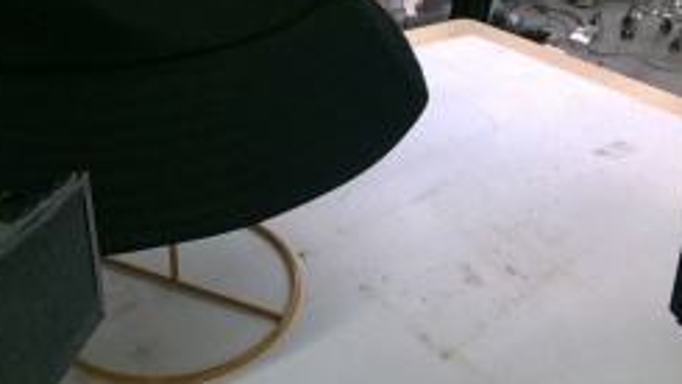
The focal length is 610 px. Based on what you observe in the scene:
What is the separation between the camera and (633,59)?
287.1cm

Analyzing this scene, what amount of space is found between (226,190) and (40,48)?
3.43 inches

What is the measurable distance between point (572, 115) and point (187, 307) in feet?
1.540

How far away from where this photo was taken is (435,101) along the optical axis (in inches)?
25.58

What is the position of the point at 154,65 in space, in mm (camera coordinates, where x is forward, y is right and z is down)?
(226, -71, -48)

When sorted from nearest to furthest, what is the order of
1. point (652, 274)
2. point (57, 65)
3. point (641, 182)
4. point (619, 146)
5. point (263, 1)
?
point (57, 65) < point (263, 1) < point (652, 274) < point (641, 182) < point (619, 146)

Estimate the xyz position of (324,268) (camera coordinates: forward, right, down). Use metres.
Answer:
(0.411, -0.012, 0.051)

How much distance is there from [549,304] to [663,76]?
273.4cm

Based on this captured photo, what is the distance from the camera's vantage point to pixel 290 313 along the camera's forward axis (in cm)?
37.1

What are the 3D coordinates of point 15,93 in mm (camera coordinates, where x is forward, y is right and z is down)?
(220, -122, -37)

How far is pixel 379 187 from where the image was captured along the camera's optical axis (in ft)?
1.637

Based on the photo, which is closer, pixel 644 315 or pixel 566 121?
pixel 644 315

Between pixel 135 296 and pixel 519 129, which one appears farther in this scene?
pixel 519 129

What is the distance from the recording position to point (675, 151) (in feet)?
1.981

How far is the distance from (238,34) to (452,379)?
22.3 cm

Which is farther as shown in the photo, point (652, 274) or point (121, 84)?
point (652, 274)

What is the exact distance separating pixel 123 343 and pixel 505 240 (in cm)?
27.4

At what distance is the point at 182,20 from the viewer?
227mm

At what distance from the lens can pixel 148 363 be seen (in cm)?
33.3

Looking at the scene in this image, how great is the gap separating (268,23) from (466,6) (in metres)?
1.550

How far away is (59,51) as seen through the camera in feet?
0.714

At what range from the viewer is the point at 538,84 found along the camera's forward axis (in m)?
0.714

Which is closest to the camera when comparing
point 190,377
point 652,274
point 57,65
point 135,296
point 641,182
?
point 57,65
